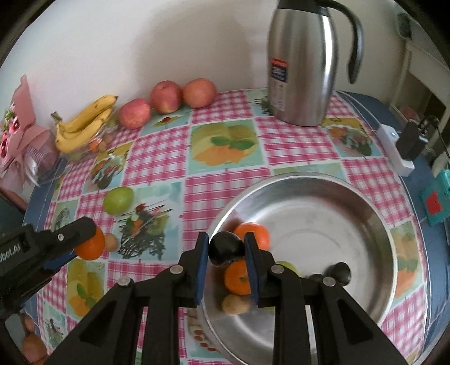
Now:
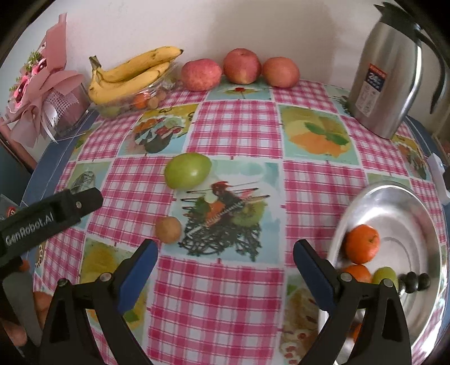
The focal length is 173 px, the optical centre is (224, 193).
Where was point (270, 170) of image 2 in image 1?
[174, 188]
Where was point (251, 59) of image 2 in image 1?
[170, 90]
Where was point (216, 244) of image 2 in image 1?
[138, 249]
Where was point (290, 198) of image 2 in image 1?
[187, 208]
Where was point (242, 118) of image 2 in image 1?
[160, 148]
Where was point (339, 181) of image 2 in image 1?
[236, 185]
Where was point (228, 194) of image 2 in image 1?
[145, 213]
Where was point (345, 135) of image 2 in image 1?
[254, 137]
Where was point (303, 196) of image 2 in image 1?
[198, 205]
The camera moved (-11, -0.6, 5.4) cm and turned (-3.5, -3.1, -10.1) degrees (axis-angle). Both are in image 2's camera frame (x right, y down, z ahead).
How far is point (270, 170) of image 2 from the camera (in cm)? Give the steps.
Match in image 1: (174, 188)
Lens distortion: small
With the camera's turn undone = (174, 188) rotated by (3.5, 3.1, 10.1) degrees = (186, 170)
Disparity in x = 186 - 270 = -84 px
Pixels from centre = 186 - 224 = -38 px
Depth = (focal length · move right - pixels from centre · move ahead) / disparity = (173 · (-11) - (-38) · 5.4) / (-84) = (-1903 - (-205.2)) / (-84) = -1697.8 / (-84) = 20.2 cm
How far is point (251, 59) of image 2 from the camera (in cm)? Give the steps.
Match in image 1: (170, 90)
Lens distortion: too large to triangulate
Depth by eye ≈ 25.1 cm
